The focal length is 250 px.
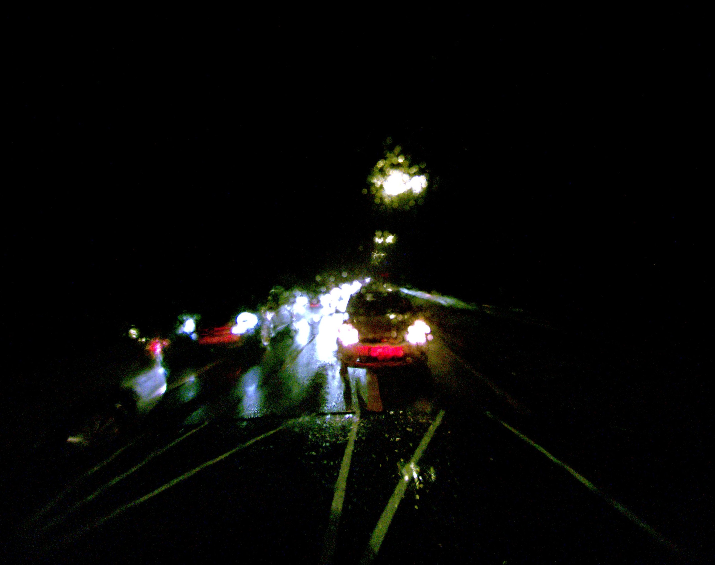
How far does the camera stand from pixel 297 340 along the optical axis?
305 inches

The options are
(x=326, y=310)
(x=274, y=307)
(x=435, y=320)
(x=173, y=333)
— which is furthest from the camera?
(x=326, y=310)

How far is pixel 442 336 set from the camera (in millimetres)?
7468

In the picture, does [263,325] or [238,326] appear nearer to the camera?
[238,326]

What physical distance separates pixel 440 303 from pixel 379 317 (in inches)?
259

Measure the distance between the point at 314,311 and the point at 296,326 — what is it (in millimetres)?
4175

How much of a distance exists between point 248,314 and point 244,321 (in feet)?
1.43

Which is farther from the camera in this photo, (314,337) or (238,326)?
(314,337)

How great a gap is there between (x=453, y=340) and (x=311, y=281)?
2221 inches

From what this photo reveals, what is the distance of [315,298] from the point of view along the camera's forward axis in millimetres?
13824

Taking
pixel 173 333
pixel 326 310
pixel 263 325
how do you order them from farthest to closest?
pixel 326 310 → pixel 263 325 → pixel 173 333

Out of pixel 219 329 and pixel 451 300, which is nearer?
pixel 219 329

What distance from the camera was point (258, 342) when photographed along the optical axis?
6.07 meters

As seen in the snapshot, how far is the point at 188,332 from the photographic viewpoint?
5.49 metres

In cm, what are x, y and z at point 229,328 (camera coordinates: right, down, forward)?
(-289, 96, 563)

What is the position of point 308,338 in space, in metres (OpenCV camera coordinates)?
(-1.60, 1.68, 7.91)

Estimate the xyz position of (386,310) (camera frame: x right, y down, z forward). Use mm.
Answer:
(652, 602, 6008)

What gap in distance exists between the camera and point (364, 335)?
4.21 meters

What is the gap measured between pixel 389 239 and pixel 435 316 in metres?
42.3

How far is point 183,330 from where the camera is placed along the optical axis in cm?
578

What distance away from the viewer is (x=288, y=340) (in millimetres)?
7831

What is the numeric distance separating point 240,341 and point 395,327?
141 inches

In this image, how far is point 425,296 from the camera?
48.1 ft
